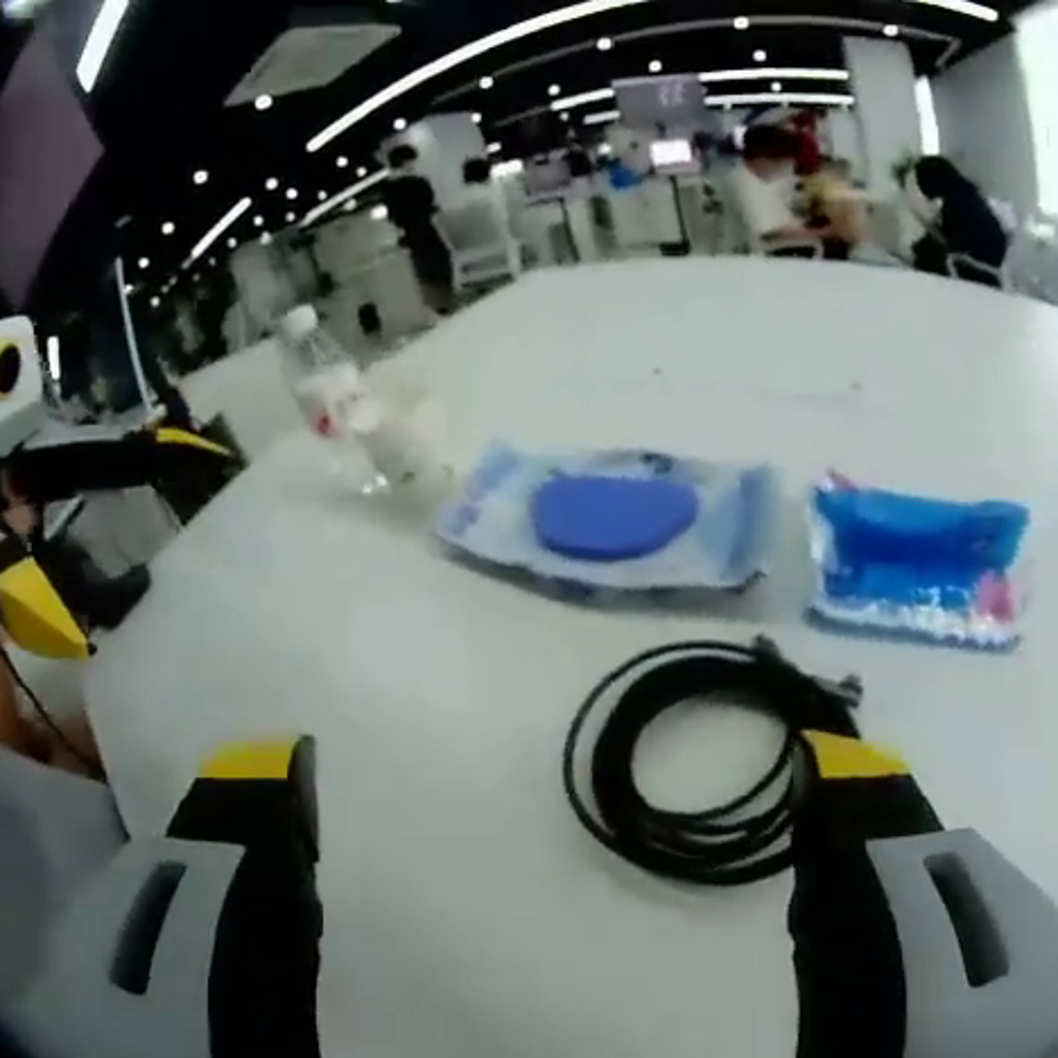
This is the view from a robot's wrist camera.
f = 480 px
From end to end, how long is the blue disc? 102 mm.
